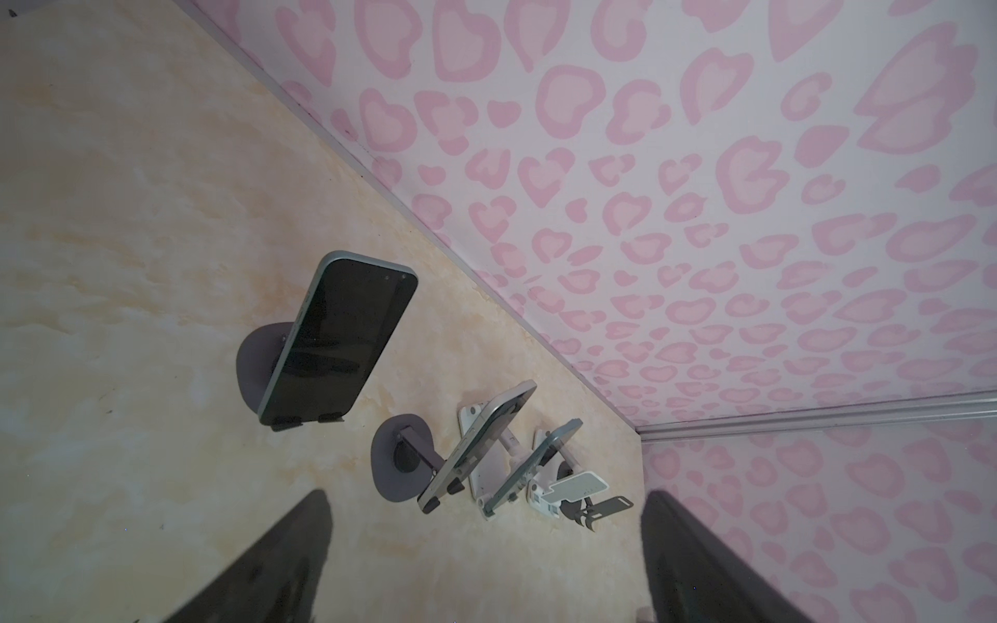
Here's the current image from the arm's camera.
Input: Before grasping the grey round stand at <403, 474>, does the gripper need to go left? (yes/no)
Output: yes
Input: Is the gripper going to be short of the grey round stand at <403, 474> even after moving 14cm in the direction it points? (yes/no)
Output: yes
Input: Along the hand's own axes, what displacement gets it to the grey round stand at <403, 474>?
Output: 9.1cm left, then 23.1cm down, then 20.0cm forward
